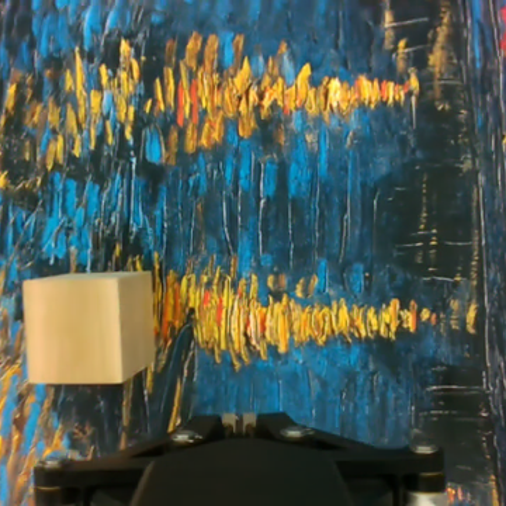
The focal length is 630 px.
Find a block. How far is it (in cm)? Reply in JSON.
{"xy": [87, 309], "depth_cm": 36.6}
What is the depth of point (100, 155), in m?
0.424
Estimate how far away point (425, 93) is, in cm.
38.2
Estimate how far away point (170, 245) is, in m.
0.416
